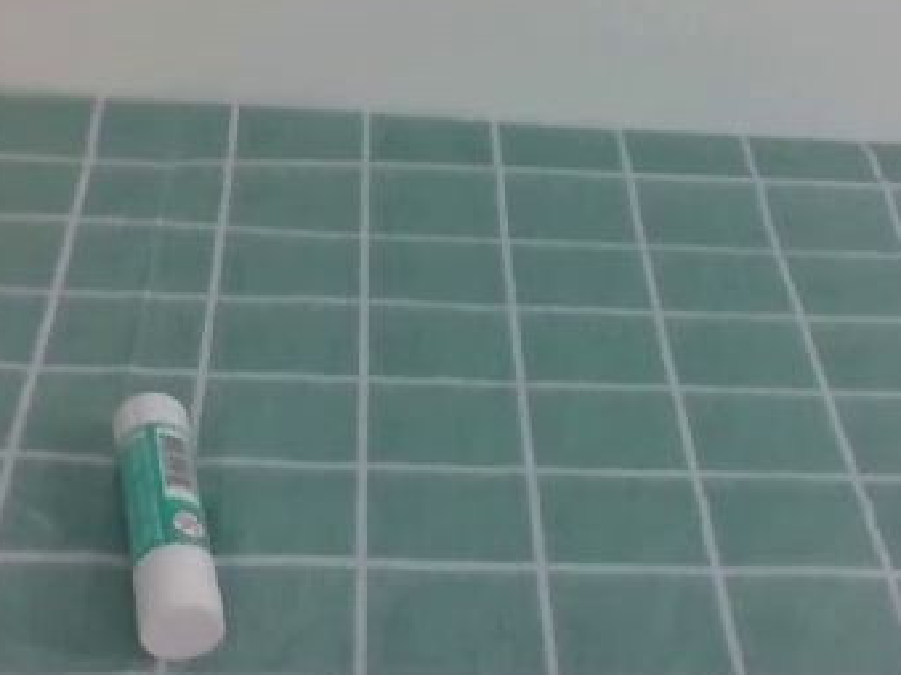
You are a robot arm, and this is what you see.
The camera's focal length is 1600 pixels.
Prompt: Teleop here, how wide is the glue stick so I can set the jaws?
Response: roughly 1.9 centimetres

